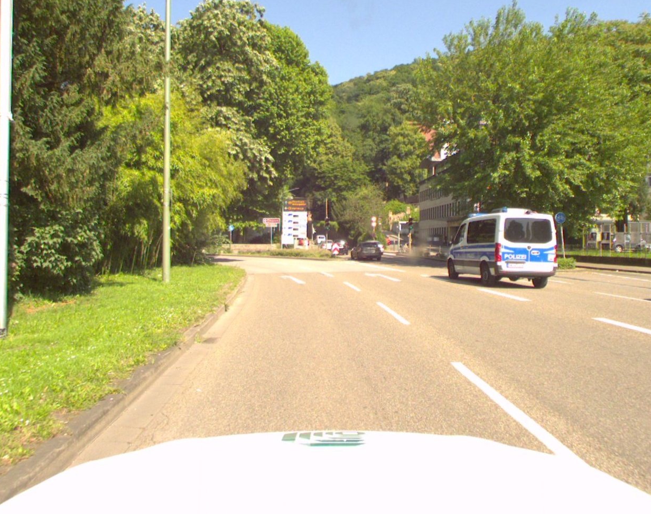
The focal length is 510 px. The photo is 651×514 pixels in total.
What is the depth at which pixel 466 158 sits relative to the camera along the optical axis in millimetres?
28566

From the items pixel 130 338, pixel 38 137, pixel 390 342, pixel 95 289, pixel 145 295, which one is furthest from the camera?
pixel 95 289

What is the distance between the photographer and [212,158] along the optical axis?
2357 cm

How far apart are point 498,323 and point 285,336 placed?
12.4 feet

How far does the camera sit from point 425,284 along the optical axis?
17169 mm

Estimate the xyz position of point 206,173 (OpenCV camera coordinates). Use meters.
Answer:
(-5.39, -3.71, 22.80)

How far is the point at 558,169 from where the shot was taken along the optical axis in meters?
24.4

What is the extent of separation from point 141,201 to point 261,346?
1069 cm

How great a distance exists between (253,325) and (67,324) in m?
2.99

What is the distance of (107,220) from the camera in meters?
16.6

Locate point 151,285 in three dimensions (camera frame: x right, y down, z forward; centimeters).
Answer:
(-475, 76, 1389)

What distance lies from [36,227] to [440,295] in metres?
9.57

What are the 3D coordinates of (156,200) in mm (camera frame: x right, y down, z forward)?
(-5937, -1952, 17778)

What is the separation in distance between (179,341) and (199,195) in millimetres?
15835

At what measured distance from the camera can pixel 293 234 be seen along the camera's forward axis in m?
46.4

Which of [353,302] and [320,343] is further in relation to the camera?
[353,302]

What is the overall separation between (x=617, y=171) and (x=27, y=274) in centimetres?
2660

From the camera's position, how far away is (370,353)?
6814 millimetres

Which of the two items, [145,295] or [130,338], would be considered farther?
[145,295]

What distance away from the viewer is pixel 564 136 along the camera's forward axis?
1016 inches

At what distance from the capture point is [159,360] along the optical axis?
19.3 ft

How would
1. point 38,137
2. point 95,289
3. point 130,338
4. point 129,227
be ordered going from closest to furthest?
point 130,338 < point 38,137 < point 95,289 < point 129,227

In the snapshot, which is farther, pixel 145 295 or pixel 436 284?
pixel 436 284
